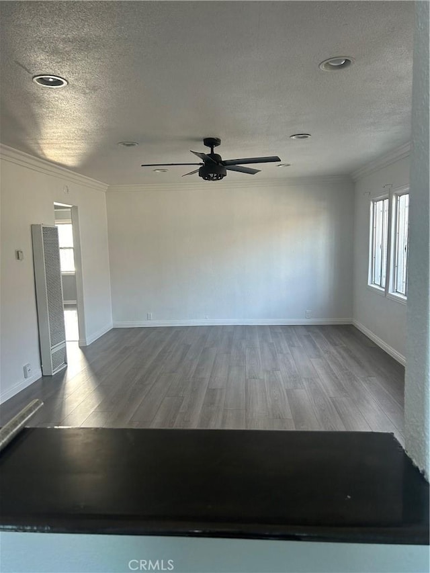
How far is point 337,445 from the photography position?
93cm

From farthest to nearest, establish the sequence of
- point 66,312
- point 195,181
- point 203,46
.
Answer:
point 66,312 > point 195,181 > point 203,46

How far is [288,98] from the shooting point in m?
2.73

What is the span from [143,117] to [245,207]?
3948 millimetres

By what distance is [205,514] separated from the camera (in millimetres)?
723

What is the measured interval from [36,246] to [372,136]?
3938 mm

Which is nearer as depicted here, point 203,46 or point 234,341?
point 203,46

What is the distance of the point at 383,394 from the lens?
3830 mm

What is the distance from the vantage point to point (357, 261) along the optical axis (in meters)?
6.57

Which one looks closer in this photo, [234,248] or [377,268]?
[377,268]

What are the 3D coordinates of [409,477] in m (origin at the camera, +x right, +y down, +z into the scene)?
(0.42, 0.41, 0.81)

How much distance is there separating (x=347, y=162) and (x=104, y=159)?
3.32 metres

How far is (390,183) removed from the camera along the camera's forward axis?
16.4 ft

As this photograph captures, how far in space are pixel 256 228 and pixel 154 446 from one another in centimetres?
617

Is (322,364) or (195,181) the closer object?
(322,364)

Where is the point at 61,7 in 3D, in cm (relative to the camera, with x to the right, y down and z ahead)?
(-64, -116, 158)

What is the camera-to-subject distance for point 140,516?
727 mm

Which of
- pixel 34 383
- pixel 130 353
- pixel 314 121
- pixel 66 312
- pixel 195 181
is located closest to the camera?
pixel 314 121

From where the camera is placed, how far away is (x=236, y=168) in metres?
3.93

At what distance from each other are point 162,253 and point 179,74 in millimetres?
4909

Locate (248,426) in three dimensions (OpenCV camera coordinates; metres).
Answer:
(0.29, 1.20, 3.24)

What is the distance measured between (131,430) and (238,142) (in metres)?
3.53

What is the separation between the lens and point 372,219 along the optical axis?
5.86m
